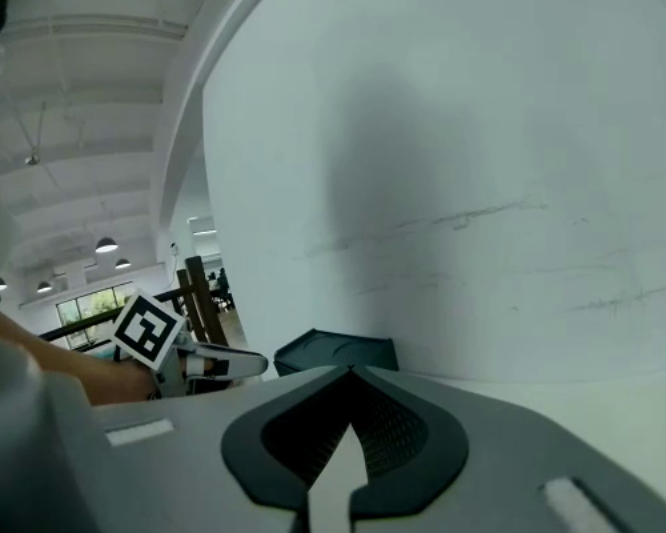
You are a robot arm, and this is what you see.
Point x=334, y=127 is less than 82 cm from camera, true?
Yes

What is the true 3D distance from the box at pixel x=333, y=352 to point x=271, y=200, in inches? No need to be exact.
17

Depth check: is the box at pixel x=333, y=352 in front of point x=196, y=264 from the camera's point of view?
Yes

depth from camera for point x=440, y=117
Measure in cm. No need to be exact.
24

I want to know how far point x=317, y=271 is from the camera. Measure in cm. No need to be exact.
48

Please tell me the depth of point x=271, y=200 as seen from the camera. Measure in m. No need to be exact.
0.55

